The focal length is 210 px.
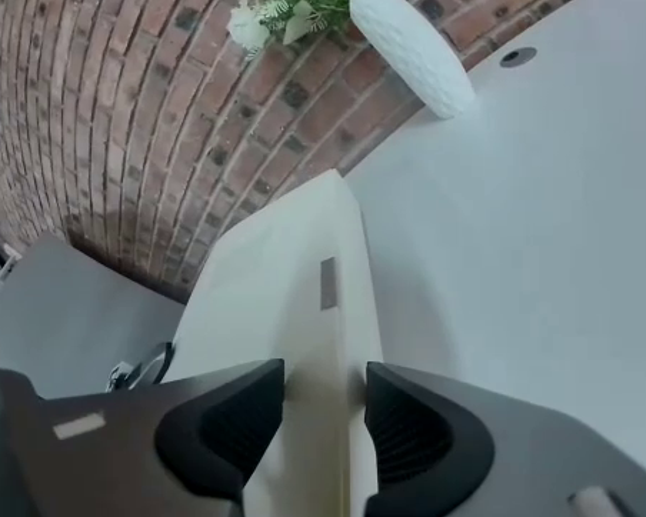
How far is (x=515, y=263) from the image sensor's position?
0.122 meters

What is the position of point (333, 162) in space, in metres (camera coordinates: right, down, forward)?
(0.021, -0.189, 0.402)

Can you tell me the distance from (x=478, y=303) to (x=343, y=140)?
1.151 feet

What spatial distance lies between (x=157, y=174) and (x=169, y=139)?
10.5 cm

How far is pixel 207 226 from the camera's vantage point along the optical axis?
533 millimetres

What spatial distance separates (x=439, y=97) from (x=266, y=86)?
0.879ft

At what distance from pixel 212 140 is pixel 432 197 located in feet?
1.322

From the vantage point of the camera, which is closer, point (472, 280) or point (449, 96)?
point (472, 280)

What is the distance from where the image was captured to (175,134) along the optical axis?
13.81 inches

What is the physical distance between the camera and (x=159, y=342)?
1.964ft

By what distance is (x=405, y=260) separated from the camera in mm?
208

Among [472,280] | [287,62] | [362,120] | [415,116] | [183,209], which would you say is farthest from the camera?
[183,209]

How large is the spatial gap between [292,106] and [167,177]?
32.9 centimetres

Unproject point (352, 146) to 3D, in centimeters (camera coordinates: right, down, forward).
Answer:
(5.5, -21.0, 37.7)

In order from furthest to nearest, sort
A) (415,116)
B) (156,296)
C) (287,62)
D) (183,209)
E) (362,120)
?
(156,296), (183,209), (362,120), (415,116), (287,62)

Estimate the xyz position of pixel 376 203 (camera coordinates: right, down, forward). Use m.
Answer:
(0.075, -0.077, 0.293)

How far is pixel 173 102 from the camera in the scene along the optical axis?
303 millimetres

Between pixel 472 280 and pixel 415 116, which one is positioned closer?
pixel 472 280

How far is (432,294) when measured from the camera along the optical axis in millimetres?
166

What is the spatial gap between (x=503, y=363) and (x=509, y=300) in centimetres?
4.1

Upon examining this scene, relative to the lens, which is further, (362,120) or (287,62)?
(362,120)

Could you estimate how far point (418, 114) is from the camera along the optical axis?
306 millimetres

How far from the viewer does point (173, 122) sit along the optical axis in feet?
1.086
